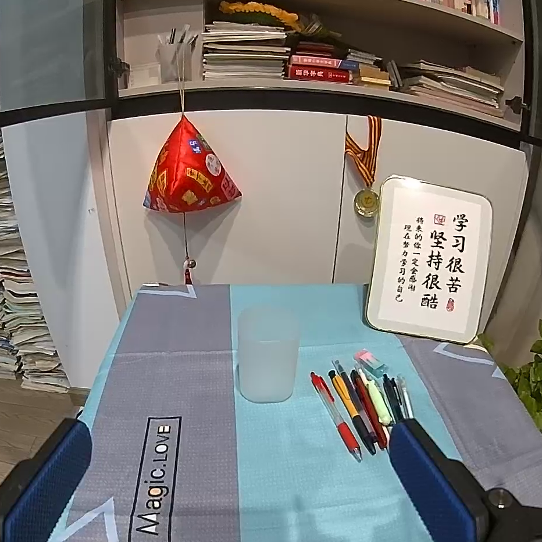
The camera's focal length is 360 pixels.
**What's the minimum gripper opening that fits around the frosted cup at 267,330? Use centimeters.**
The frosted cup at 267,330: about 6.5 centimeters.

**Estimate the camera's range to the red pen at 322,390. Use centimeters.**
Maybe 42.4 centimeters.

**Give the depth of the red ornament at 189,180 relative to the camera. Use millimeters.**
The camera is 598 millimeters from the red ornament at 189,180.

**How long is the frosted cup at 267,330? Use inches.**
Probably 4.4 inches.

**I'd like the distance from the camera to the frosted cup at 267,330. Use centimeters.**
It's 40.2 centimeters away.

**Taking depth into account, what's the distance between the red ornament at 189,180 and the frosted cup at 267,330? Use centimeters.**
Roughly 34.8 centimeters.

